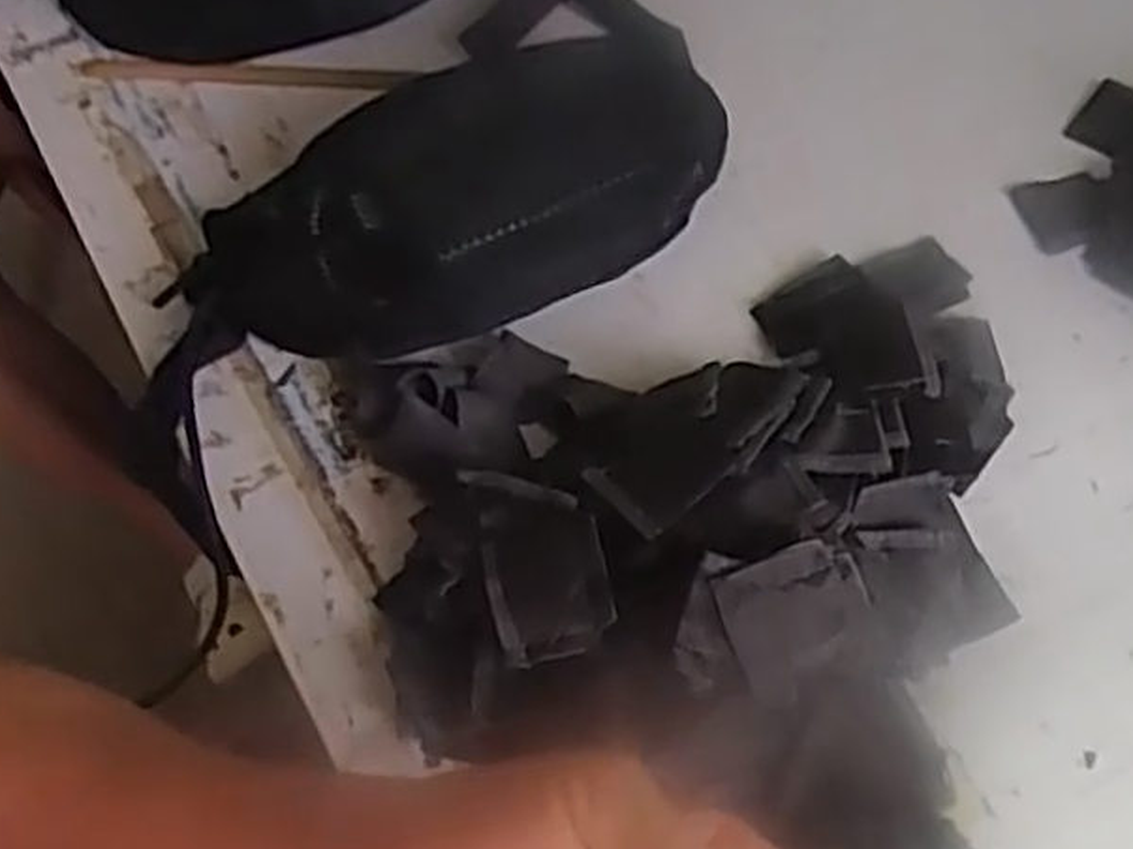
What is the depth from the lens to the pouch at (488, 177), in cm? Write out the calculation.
Edge pixels: (195, 309), (712, 89)
Actual span across the line of sight ≈ 29.1 cm
Span in the image = √((712 - 195)² + (309 - 89)²) = 562 px
Focal length ≈ 1150 px
Distance = focal length · actual span / span in the image = 1150 · 29.1 / 562 = 59.5 cm
